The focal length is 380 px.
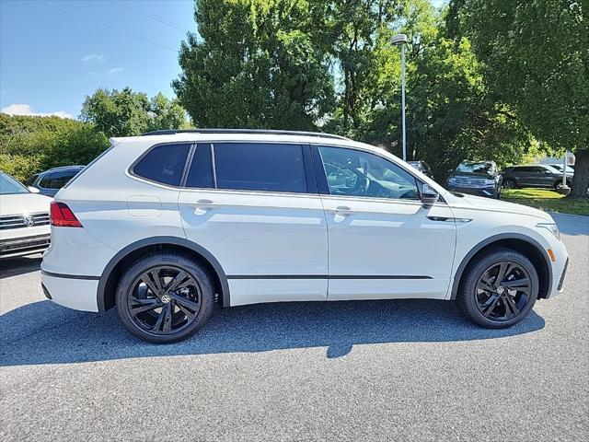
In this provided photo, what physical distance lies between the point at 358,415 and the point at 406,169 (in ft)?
7.10

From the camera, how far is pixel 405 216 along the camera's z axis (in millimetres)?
3439

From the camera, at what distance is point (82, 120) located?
4453 cm

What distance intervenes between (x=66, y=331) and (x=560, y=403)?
4.12 metres

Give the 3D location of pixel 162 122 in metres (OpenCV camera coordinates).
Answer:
(-16.83, -12.49, 48.72)

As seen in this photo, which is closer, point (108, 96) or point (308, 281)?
point (308, 281)

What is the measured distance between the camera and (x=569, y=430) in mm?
2305

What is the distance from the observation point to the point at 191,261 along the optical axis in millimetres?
3359

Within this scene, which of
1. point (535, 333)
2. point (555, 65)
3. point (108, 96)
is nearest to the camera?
point (535, 333)

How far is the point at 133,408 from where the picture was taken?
2.53 metres

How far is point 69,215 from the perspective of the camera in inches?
126

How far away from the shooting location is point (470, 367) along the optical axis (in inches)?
117

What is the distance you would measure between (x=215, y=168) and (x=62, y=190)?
52.0 inches

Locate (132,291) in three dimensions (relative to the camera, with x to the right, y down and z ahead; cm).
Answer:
(-140, 61, 330)

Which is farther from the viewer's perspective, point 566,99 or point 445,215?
point 566,99

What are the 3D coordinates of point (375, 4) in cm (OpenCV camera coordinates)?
(464, -1249, 2203)

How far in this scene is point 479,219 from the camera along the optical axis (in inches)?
139

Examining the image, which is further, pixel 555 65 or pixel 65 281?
pixel 555 65

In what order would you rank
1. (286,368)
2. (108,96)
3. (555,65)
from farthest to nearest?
(108,96) → (555,65) → (286,368)

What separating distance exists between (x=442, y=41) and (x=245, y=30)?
10279mm

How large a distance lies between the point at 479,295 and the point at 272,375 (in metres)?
2.16

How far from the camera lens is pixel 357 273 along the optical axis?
11.3ft

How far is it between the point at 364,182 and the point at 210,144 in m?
1.47
